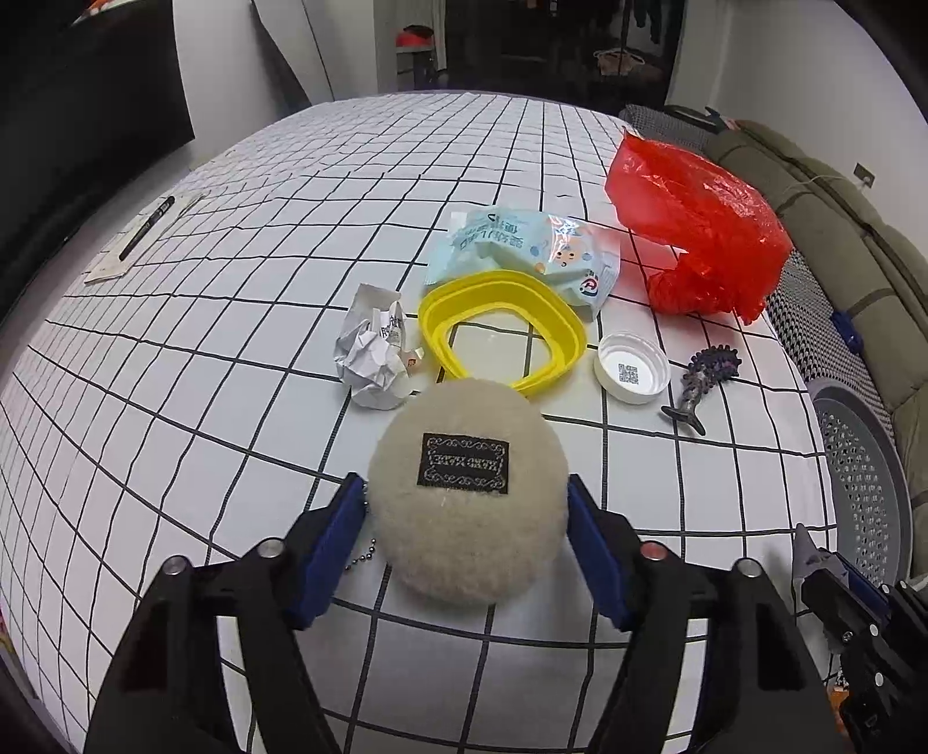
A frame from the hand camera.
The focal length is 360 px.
Question: Getting the crumpled paper ball to the wipes packet means moving it which way on screen, right or left?
Answer: right

Question: Which way along the image's horizontal axis does the wipes packet need to go to meet the purple toy? Reply with left or right.
Answer: right

Question: Compared to the crumpled paper ball, does the white cap at 631,367 lie to the left or the right in this wrist-camera image?
Answer: right

Question: Which horizontal direction in the frame leads the round beige fluffy pouch to the white cap at 631,367?
Answer: right

Question: As the camera sees it, how much left or right, up or down, and forward or back does the white cap at 631,367 need to travel to get to the red plastic bag at 696,232?
Answer: 43mm to the right, 76mm up, 16mm back

Question: To get the purple toy onto the wipes packet, is the required image direction down or up?
Answer: up

